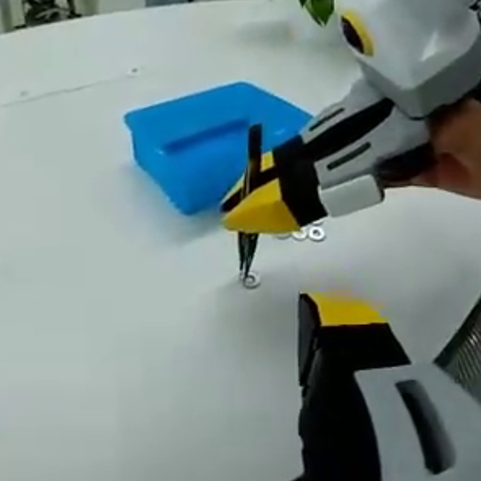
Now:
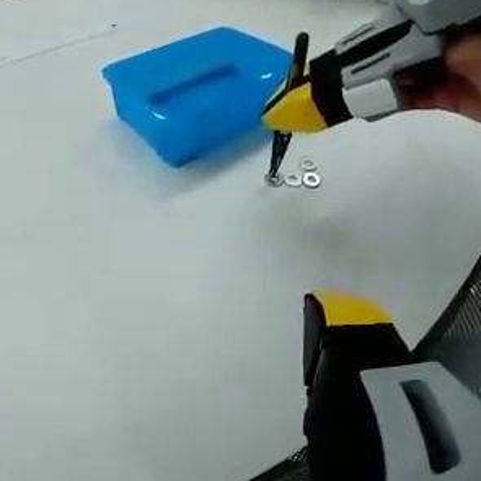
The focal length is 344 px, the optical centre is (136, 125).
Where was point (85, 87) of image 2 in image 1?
[104, 130]
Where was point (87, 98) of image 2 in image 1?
[105, 141]
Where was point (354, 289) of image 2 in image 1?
hidden
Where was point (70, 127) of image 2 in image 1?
[88, 168]
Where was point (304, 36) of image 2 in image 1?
moved
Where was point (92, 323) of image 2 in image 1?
[97, 356]
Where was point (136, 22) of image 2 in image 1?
[156, 68]
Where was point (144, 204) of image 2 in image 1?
[155, 249]
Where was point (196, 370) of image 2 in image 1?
[194, 406]
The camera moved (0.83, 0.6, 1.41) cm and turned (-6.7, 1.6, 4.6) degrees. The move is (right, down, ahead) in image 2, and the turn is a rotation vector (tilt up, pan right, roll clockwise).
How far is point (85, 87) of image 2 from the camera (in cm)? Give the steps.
Match in image 1: (104, 130)
Lens distortion: small
Corrected for the turn = (104, 130) rotated by (6.7, -1.6, -4.6) degrees = (93, 93)
Disparity in x = 93 − 85 = 8 px, too small to triangulate
Estimated depth ≈ 42.2 cm
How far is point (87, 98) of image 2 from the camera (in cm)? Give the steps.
Match in image 1: (105, 141)
Lens distortion: small
Corrected for the turn = (105, 141) rotated by (6.7, -1.6, -4.6) degrees = (95, 104)
Disparity in x = 95 − 87 = 8 px, too small to triangulate
Estimated depth ≈ 40.0 cm
